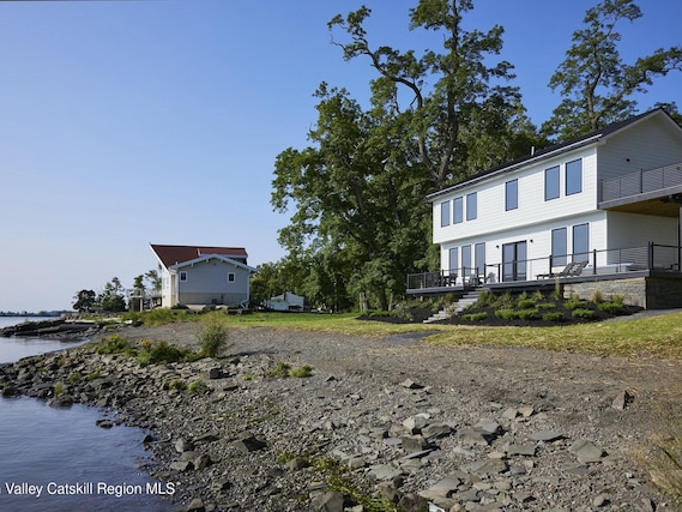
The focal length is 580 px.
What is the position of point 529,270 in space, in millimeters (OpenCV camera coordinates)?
(8855, 677, 27544)

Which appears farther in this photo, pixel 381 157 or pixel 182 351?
pixel 381 157

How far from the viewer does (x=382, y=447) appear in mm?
7786

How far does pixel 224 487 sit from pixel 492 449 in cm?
335

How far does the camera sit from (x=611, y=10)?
131 ft

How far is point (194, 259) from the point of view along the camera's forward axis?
53.1m

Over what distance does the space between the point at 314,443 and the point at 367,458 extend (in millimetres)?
1228

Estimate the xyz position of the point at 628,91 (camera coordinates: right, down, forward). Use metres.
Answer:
(19.67, -11.23, 40.11)

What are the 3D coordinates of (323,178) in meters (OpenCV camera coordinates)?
(-1.29, -5.56, 41.55)

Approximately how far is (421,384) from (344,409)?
5.47 feet

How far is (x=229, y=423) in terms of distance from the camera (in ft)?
33.6

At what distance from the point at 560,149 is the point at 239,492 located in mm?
22652

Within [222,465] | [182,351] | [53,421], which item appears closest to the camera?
[222,465]

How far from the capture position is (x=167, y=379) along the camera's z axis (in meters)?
15.3

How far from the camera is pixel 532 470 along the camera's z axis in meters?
6.38

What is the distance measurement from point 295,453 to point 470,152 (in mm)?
34134

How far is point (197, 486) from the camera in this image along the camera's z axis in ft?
24.5

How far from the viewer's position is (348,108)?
142 feet

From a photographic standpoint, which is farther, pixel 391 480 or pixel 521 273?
pixel 521 273

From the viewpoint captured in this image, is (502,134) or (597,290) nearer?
(597,290)

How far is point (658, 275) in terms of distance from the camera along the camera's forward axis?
2054cm

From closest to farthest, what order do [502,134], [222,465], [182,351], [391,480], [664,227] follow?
1. [391,480]
2. [222,465]
3. [182,351]
4. [664,227]
5. [502,134]

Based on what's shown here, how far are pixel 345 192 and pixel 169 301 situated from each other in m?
23.5
